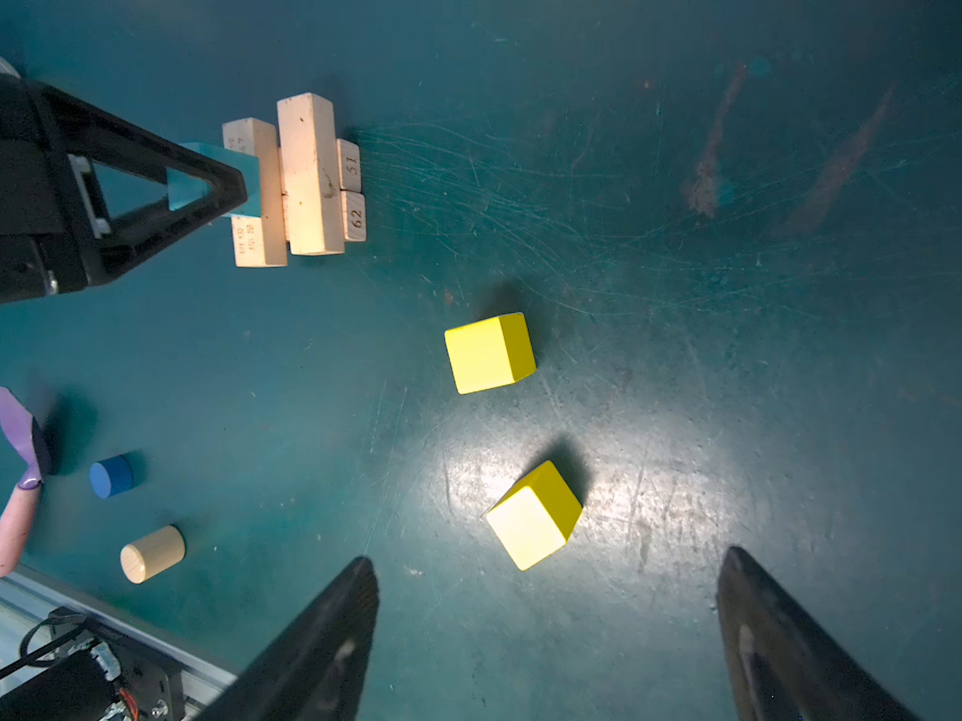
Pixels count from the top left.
Does the blue cylinder at pixel column 111, row 478 need to be pushed right or left to be horizontally centred in the photo? Right.
In the photo, does the tan cylinder at pixel column 148, row 555 lie right or left of the yellow cube at pixel column 534, row 514? Left.
hey, quick one: if someone slid the yellow cube at pixel column 534, row 514 over to the tan cylinder at pixel column 148, row 555, would it be getting closer to the camera or farther from it? Farther.
